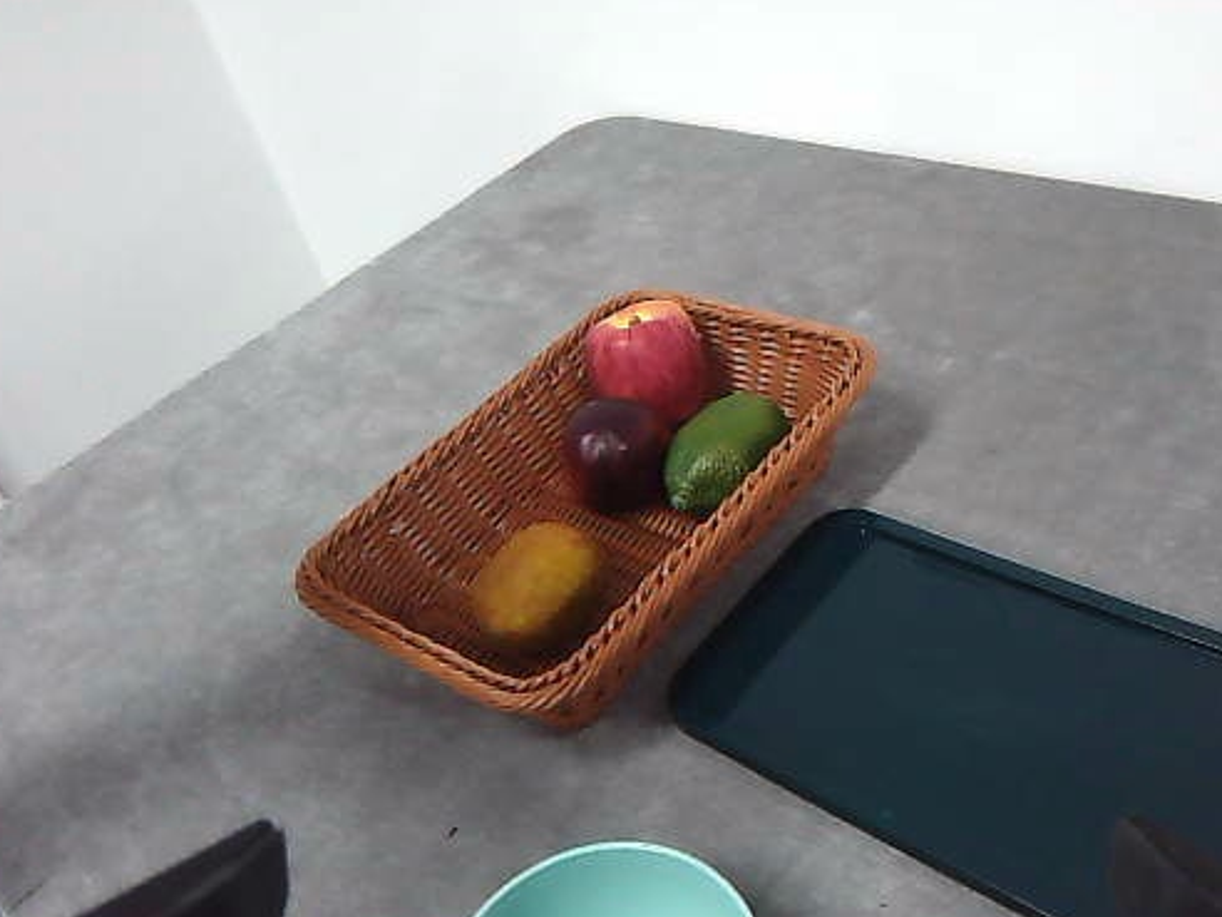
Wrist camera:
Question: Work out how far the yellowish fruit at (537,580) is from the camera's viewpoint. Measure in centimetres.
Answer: 53.1 cm or so.

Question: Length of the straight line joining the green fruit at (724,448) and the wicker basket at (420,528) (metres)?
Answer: Estimated: 0.173 m.

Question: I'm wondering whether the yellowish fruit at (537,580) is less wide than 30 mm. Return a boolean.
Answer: false

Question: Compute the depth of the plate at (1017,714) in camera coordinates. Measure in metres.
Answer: The camera is 0.492 m from the plate at (1017,714).

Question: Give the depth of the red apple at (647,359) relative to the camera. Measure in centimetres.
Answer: Somewhere near 62.0 cm.

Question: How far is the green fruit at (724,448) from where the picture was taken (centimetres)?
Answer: Approximately 57.4 cm.

